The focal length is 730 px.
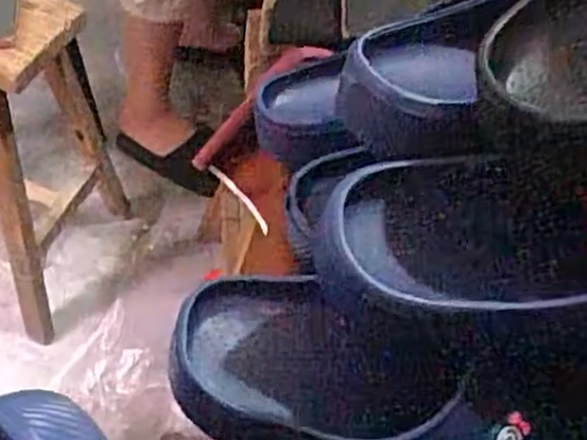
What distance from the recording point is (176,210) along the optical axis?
4.614 ft

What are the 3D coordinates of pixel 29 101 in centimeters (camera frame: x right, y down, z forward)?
(-53.3, -23.7, 137.5)

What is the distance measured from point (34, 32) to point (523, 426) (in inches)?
29.11

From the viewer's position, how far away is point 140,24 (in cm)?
169.1

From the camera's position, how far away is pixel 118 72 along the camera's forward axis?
68.89 inches

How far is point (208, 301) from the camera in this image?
1.476ft

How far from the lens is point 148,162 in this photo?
4.767 feet

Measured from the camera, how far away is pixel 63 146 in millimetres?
1404

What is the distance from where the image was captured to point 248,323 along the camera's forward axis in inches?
17.78

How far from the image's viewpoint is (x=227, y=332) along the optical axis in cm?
44.7

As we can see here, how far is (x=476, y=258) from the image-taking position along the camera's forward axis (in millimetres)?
378

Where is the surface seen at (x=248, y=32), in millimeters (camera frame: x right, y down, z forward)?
(-55, -222, 844)

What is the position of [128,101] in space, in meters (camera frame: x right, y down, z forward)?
(-0.415, -0.297, 1.756)
